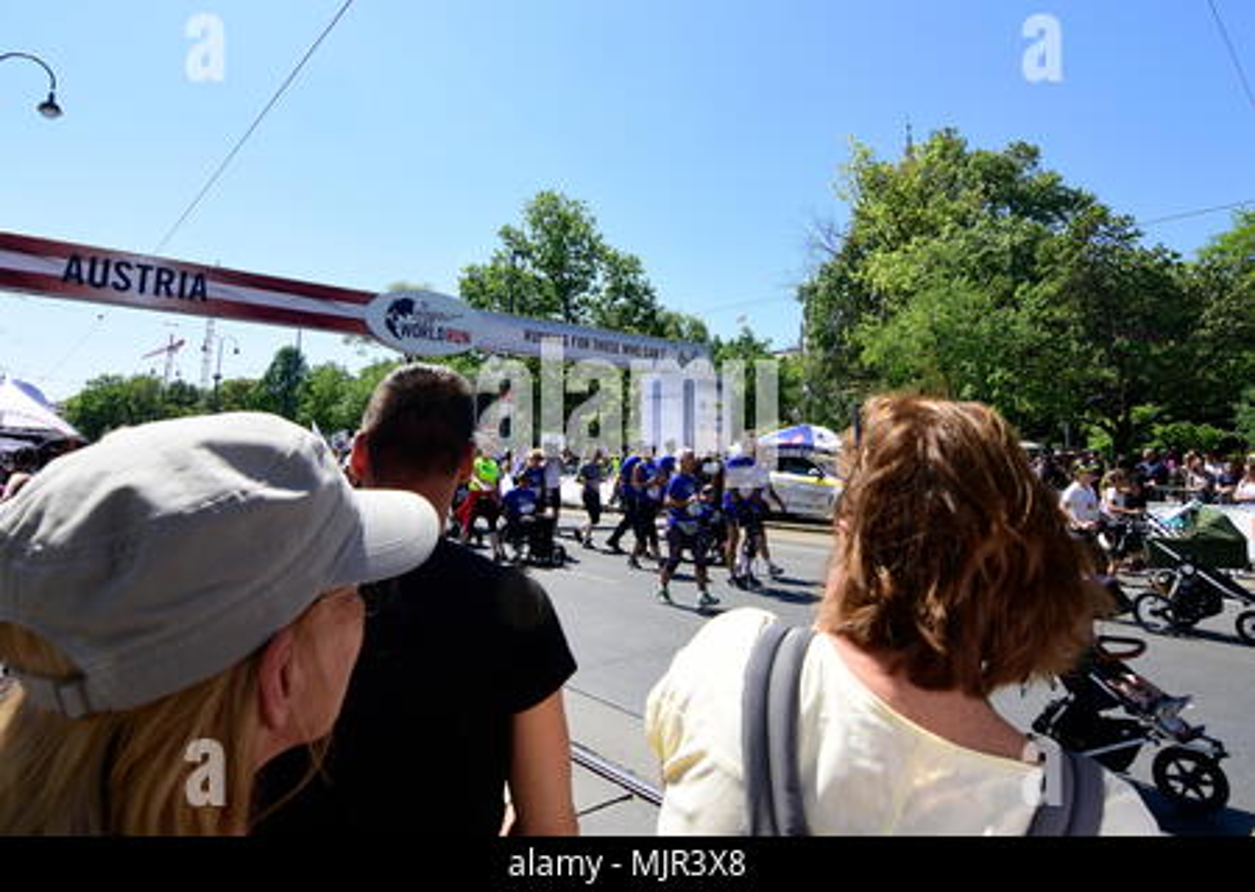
The black backpack strap at (773,731) has a depth from the camera of one hundred thirty-three centimetres.
The 3D distance between the baby stroller at (1136,726) and the black backpack strap at (773,731) comes to three hundred centimetres.
Of the baby stroller at (1136,726) and the point at (882,723), the camera is closer to the point at (882,723).
From where the picture was taken, the point at (757,734) is about one hundred thirty-four centimetres away.
Looking at the point at (969,639) and the point at (269,528), the camera sits closer to the point at (269,528).
The point at (269,528) and the point at (969,639) sit about one hundred nine centimetres from each other.
